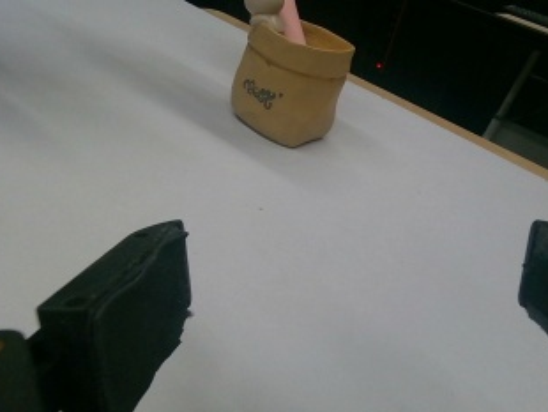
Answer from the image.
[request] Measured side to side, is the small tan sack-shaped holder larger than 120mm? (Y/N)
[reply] N
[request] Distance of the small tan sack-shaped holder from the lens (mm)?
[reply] 268mm
